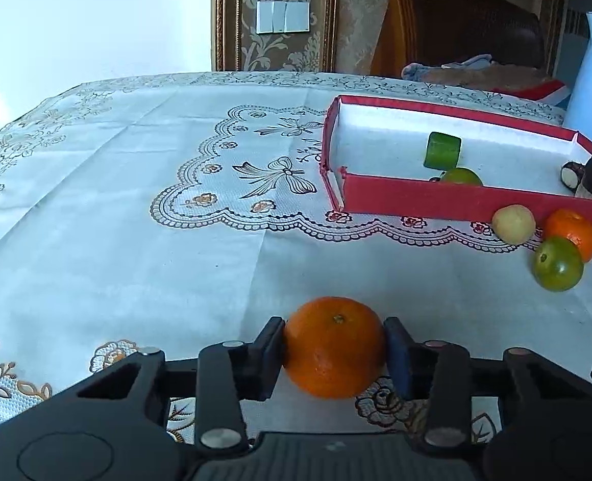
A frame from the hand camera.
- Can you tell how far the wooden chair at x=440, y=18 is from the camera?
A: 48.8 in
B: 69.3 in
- A
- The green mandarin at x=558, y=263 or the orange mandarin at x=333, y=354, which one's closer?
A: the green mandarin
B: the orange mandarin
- B
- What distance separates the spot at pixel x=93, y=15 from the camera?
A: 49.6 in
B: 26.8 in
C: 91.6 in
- B
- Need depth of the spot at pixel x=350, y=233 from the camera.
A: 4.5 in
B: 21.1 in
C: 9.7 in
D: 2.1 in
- C
